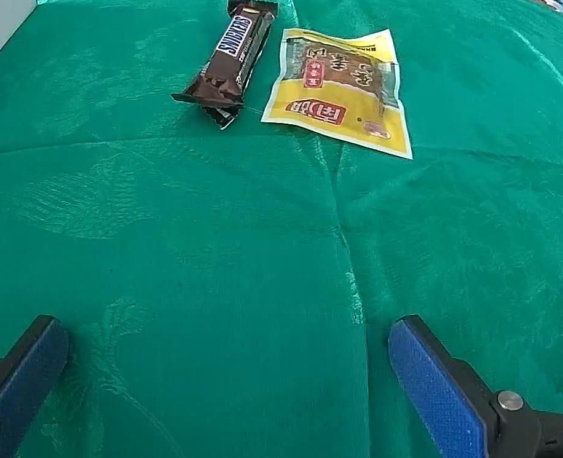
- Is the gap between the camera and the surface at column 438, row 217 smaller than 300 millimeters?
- Yes.
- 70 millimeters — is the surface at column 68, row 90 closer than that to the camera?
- No.
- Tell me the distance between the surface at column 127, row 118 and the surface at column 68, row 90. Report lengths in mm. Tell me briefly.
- Estimated: 48 millimeters.
